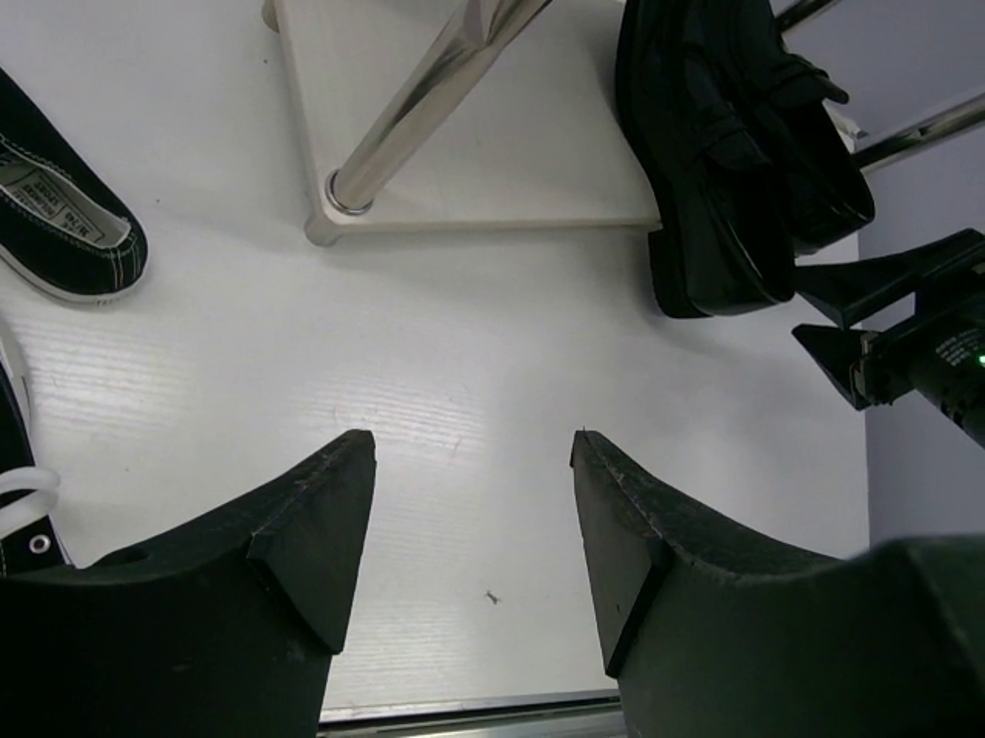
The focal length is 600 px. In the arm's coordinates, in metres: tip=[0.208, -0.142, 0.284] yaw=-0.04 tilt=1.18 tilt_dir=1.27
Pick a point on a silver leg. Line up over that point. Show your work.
Silver leg: at (416, 100)
Going straight down, the gripper lands at: (256, 482)
Offset right in the image ≈ 0.021 m
Offset up in the image ≈ 0.163 m
Image right, in the arm's axes = (cos(yaw), sin(yaw)) = (cos(-0.04), sin(-0.04)) = (0.999, -0.040)
Image up, in the arm's axes = (-sin(yaw), cos(yaw)) = (0.040, 0.999)
Move = offset right × image right + offset up × image up = 0.021 × (0.999, -0.040) + 0.163 × (0.040, 0.999) = (0.027, 0.162) m
New position = tip + move = (0.208, -0.142) + (0.027, 0.162) = (0.235, 0.020) m
Distance to move = √(0.027² + 0.162²) = 0.164 m
Lined up to begin with (within 0.02 m)? 0.164 ≥ 0.02, so no
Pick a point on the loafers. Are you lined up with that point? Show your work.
Loafers: at (724, 152)
Going straight down, the gripper lands at: (256, 482)
Offset right in the image ≈ 0.284 m
Offset up in the image ≈ 0.244 m
Image right, in the arm's axes = (cos(yaw), sin(yaw)) = (cos(-0.04), sin(-0.04)) = (0.999, -0.040)
Image up, in the arm's axes = (-sin(yaw), cos(yaw)) = (0.040, 0.999)
Move = offset right × image right + offset up × image up = 0.284 × (0.999, -0.040) + 0.244 × (0.040, 0.999) = (0.293, 0.232) m
New position = tip + move = (0.208, -0.142) + (0.293, 0.232) = (0.501, 0.090) m
Distance to move = √(0.293² + 0.232²) = 0.374 m
Lined up (within 0.02 m)? 0.374 ≥ 0.02, so no
